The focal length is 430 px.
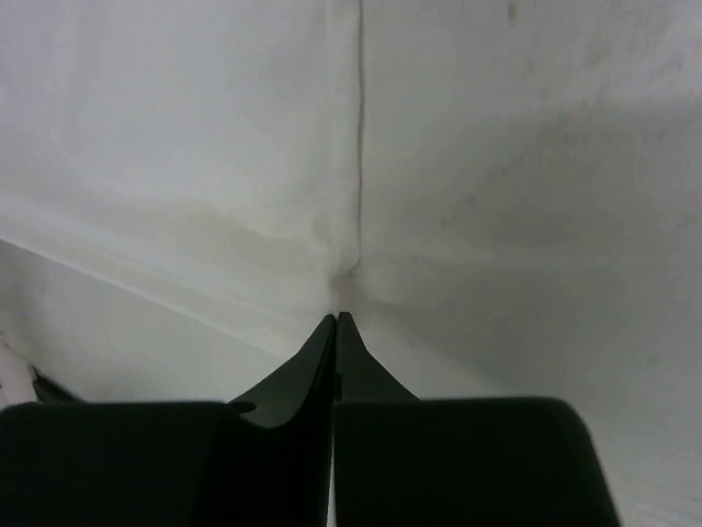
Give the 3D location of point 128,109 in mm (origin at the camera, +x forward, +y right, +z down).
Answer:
(212, -111, -78)

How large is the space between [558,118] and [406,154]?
42 mm

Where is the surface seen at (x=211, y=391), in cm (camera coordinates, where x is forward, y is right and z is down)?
(25.6, -8.4, 7.4)

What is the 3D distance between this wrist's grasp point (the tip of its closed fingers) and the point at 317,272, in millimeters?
24

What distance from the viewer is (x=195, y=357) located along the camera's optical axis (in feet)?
0.821

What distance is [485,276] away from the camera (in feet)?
0.440

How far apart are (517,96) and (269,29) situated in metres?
0.086

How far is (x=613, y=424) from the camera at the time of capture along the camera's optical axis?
12.8cm

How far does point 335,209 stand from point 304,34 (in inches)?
2.25

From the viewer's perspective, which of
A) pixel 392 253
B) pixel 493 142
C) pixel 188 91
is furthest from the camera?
pixel 188 91

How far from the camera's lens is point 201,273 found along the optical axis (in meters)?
0.216

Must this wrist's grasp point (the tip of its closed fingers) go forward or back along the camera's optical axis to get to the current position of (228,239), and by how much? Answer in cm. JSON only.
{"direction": "forward", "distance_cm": 4.2}

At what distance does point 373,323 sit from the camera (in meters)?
0.163

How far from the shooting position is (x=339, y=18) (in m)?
0.133

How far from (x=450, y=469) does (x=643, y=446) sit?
0.422 feet

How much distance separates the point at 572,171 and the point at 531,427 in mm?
100

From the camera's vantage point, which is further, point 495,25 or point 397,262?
point 397,262

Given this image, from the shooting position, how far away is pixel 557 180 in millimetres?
116

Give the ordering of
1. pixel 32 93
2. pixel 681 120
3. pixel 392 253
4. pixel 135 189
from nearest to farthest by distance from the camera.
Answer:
pixel 681 120 < pixel 392 253 < pixel 135 189 < pixel 32 93

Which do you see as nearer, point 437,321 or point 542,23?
point 542,23

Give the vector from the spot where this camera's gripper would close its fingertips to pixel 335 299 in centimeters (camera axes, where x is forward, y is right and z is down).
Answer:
(1.6, -0.2, -0.7)

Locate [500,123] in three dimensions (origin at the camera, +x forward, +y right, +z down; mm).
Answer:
(119, 41, -40)

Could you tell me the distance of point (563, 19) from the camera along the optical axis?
105mm

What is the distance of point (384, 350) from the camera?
169mm

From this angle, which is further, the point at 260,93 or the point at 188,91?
the point at 188,91

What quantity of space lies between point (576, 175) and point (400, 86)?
0.055 meters

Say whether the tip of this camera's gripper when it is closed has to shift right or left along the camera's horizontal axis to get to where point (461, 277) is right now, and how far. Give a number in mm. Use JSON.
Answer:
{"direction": "right", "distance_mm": 39}
